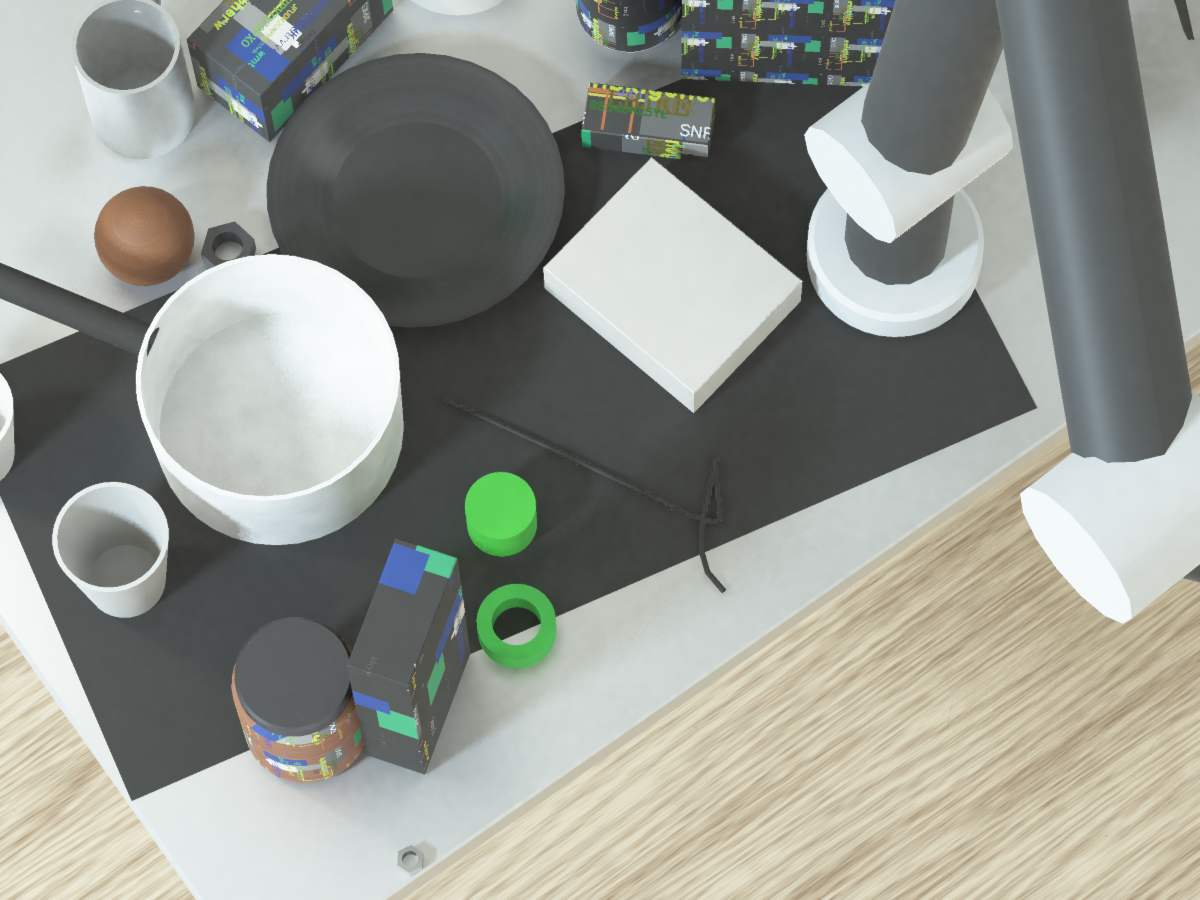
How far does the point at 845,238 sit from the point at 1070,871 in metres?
0.83

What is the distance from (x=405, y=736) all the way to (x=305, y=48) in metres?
0.48

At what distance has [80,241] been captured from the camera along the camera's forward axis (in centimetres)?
297.8

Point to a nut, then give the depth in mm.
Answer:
(408,852), 2824 mm

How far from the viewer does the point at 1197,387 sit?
146.17 inches

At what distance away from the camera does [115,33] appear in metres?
2.96

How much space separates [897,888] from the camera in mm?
3568

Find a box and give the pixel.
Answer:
(672, 284)

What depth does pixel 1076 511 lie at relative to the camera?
90.31 inches

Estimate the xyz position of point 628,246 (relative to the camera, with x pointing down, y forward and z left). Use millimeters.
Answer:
(-135, 2931, -19)

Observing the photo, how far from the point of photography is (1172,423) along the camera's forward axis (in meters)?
2.31

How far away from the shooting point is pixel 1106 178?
89.67 inches

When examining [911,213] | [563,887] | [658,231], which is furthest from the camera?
[563,887]

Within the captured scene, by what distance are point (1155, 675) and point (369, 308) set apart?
1.01 m

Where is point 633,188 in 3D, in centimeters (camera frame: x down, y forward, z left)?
(-17.5, 294.5, -2.2)

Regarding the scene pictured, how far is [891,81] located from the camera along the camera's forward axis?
2.63 meters

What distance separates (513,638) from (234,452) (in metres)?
0.23

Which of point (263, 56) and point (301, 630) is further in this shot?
point (263, 56)

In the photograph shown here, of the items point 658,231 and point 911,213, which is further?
point 658,231
